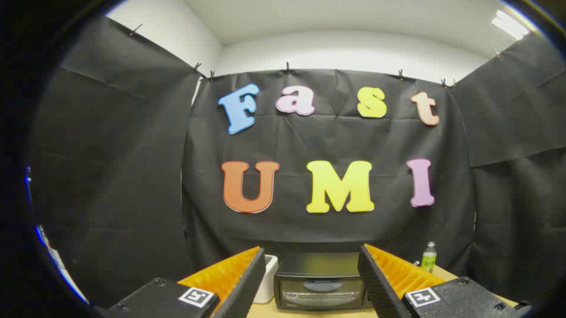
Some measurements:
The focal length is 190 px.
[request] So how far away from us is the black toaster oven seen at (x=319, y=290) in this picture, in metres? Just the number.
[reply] 0.406
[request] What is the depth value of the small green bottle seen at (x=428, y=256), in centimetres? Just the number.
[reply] 49.2
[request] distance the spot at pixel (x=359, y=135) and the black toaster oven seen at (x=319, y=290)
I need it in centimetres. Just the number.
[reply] 90.9
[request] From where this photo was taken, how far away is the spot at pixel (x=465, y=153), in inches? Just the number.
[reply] 32.9
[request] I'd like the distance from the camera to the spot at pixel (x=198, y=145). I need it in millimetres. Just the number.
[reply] 1029
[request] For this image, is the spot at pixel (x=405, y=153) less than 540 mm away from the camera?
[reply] no
